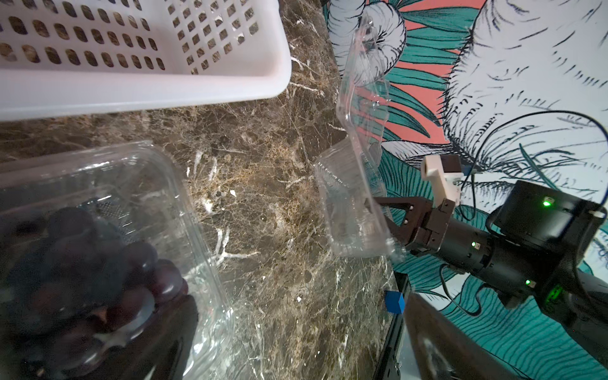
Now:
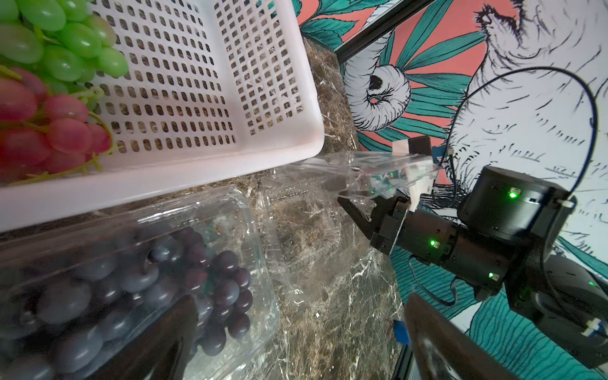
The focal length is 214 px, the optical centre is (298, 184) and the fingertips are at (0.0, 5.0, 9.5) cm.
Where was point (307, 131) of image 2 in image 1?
[266, 61]
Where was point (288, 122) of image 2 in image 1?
[239, 51]
